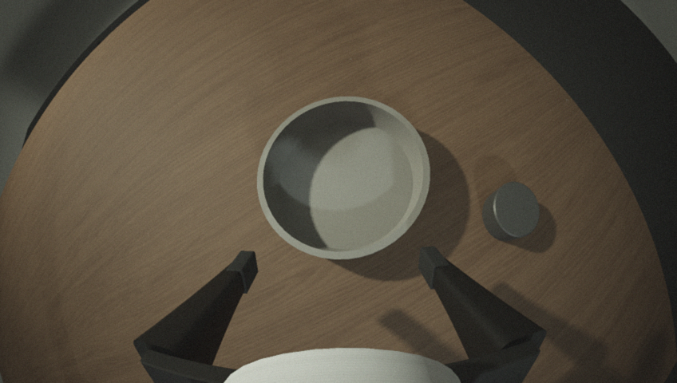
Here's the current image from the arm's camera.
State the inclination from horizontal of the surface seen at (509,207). 0 degrees
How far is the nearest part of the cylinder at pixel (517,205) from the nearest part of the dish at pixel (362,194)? 47 millimetres
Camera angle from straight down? 19 degrees
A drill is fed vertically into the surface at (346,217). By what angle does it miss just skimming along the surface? 90 degrees
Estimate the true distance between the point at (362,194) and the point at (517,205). 112 millimetres
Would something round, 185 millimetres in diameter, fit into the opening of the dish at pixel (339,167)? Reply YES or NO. NO
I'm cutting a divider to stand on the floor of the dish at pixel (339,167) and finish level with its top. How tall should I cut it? 23 millimetres
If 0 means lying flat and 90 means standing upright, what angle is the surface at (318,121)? 76 degrees
